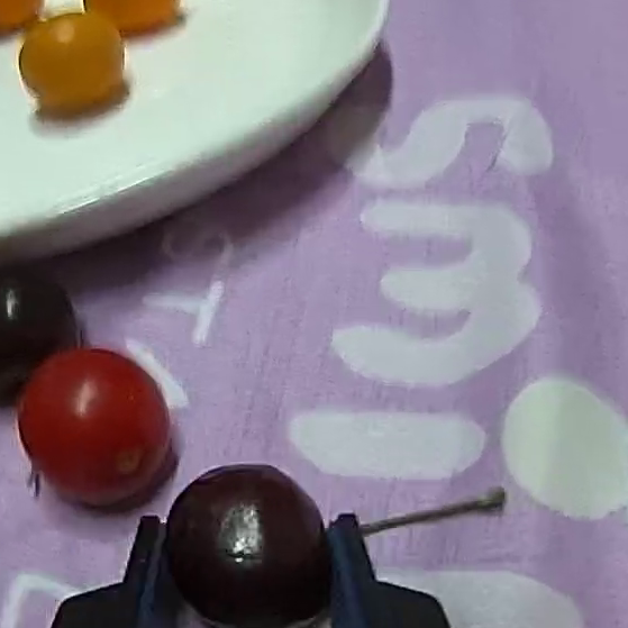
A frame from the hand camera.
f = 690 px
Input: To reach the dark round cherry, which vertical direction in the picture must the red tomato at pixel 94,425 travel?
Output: down
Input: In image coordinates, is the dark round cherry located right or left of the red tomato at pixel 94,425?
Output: right
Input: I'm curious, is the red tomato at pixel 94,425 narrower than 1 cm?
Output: no
